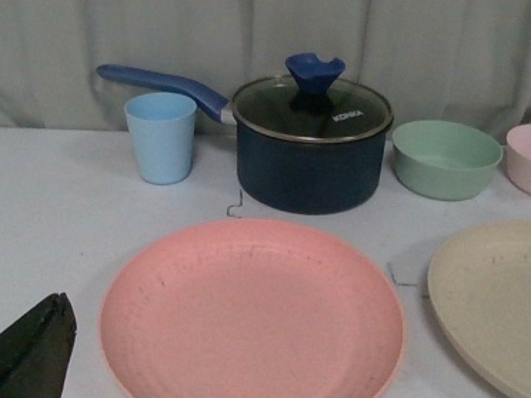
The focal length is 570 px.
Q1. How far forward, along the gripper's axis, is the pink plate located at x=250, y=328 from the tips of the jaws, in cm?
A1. 24.7 cm

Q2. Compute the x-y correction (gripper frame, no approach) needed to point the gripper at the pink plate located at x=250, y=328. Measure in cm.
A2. left: 0.2 cm, down: 25.2 cm

